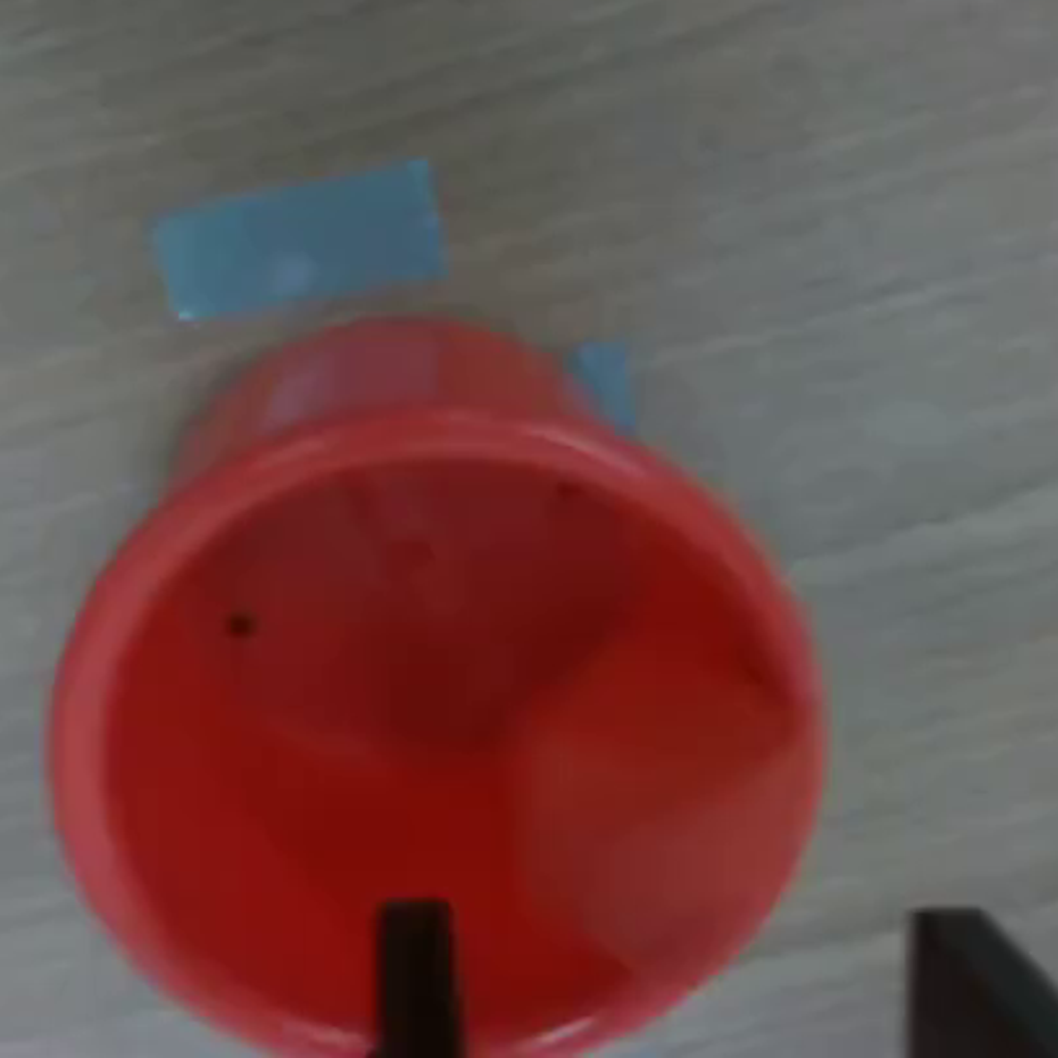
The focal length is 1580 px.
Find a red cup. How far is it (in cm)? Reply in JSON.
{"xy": [312, 592], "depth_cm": 25.6}
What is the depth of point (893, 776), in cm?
28.4
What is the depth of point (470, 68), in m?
0.238
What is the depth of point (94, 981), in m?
0.293
